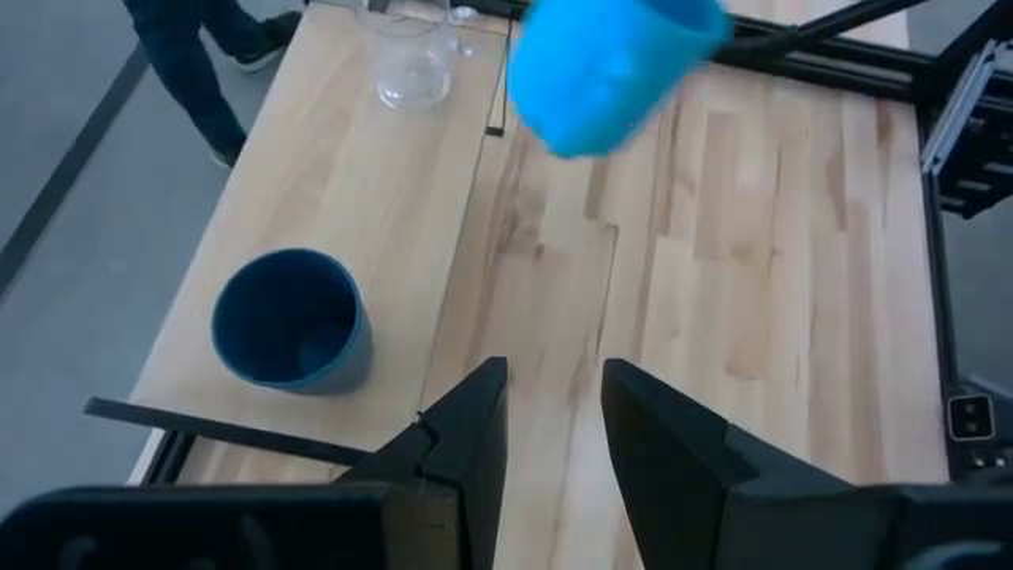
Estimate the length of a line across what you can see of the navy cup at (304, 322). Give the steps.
Real span ≈ 8.0 cm
Endpoints: (212, 322), (368, 322)
Apparent span = 368 - 212 = 156 px
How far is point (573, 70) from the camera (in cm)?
23.8
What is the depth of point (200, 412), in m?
0.346
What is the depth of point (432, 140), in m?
0.442
